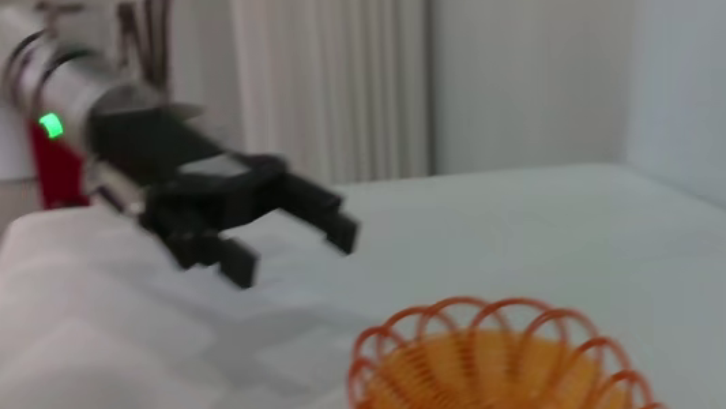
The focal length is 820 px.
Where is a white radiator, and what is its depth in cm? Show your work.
Pixel: (328, 4)
Edges: (240, 59), (426, 54)
Span in pixels = sqrt((426 - 240)^2 + (59 - 54)^2) = 186 px
Physical span ≈ 38.2 cm
Distance from the camera = focal length * physical span / span in pixels = 820 * 38.2 / 186 = 168.4 cm
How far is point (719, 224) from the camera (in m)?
0.68
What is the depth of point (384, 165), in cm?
184.3
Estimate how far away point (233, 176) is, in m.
0.41
